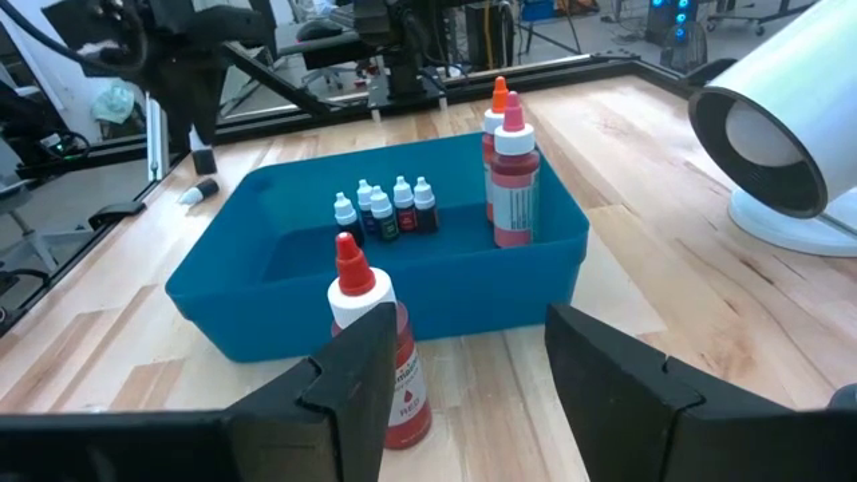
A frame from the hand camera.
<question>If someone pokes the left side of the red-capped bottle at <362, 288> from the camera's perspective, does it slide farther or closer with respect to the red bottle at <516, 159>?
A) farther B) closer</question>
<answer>B) closer</answer>
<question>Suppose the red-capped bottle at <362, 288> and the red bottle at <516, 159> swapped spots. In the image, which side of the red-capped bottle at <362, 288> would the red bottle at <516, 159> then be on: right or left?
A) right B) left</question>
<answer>B) left</answer>
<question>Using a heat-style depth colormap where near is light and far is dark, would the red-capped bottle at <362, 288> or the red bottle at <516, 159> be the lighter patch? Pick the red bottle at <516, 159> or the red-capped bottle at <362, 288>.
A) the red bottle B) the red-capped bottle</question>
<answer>B) the red-capped bottle</answer>
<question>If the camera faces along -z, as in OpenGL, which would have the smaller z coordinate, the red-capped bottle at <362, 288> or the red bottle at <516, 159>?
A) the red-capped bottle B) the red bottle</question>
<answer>B) the red bottle</answer>
